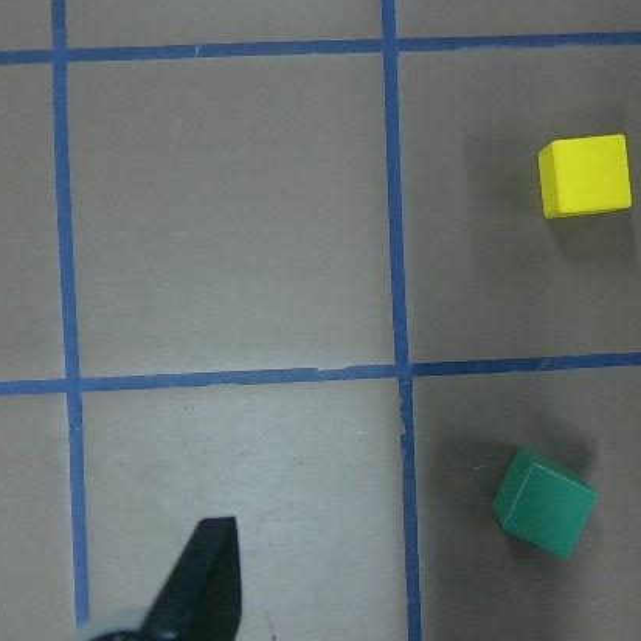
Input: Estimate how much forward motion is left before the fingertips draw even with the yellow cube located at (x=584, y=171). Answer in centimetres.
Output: 33.3cm.
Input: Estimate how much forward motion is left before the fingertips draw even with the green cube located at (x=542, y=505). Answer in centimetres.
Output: 30.7cm.
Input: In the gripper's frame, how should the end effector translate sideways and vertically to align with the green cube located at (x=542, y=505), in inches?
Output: Go 3.2in right and 5.3in down.
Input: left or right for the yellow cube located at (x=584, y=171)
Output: Right.
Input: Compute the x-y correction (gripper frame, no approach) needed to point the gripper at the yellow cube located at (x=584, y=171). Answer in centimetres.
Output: Shift 11.0cm right and 8.7cm up.
